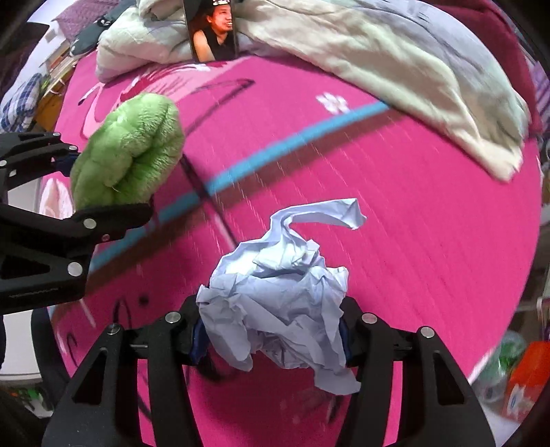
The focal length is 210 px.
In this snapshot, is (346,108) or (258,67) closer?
(346,108)

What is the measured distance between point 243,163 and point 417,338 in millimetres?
160

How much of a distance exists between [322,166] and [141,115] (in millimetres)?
129

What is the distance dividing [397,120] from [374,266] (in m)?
0.156

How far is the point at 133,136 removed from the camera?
8.4cm

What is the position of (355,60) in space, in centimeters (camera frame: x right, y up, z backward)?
(9.2, 18.1, -16.5)

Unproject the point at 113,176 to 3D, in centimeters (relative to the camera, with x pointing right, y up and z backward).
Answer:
(-8.2, 2.5, -8.6)

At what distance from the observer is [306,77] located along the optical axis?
0.653ft

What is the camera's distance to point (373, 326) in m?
0.067

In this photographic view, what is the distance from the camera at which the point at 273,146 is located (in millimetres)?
165

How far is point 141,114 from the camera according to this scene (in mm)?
84

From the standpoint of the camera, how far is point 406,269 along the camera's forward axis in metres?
0.126

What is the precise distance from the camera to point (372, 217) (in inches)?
5.52

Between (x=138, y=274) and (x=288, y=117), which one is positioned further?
(x=288, y=117)

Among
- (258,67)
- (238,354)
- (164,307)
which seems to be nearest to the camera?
(238,354)

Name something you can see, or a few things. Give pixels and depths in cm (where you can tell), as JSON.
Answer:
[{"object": "orange carton", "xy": [526, 378]}, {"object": "rumpled pale quilt", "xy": [395, 69], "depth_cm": 14.5}]

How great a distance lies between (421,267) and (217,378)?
16.5cm

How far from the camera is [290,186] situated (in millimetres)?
152
